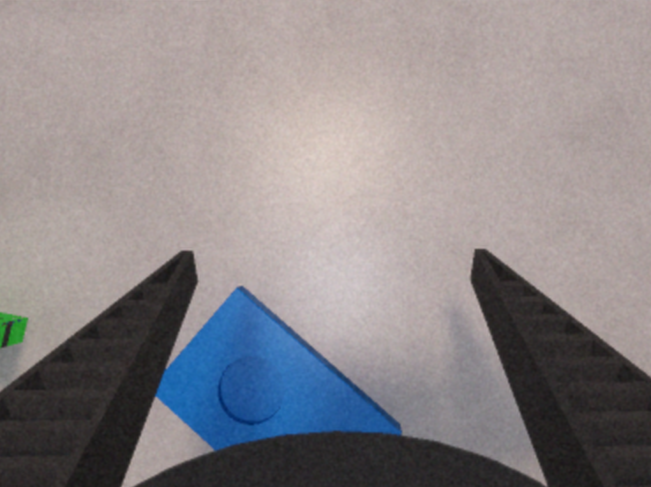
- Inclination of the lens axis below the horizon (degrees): 87
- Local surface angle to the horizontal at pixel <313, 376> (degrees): 0
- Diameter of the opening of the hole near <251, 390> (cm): 2.9
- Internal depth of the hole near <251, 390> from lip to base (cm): 0.5
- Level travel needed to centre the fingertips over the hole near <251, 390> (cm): 6.9
